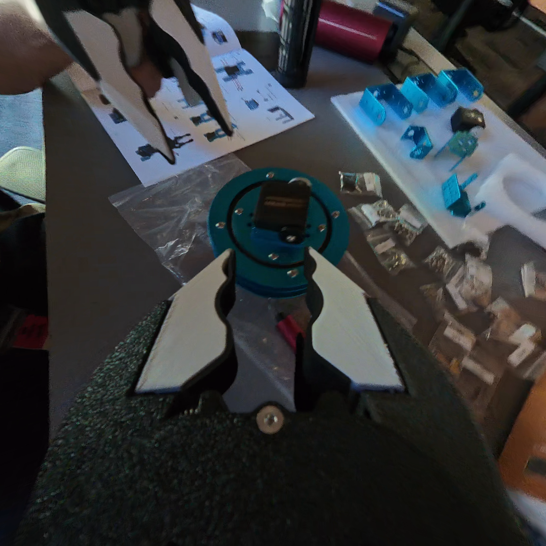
How far is the surface at (23, 373) away from the surface at (62, 370)?
~7.5 inches

Depth estimate for the surface at (23, 373), please.
~12.1 inches

which one closer to camera, the surface at (426, 222) or the surface at (62, 370)?
the surface at (62, 370)

Is it more than 10 inches from the camera to the surface at (27, 148)?
yes

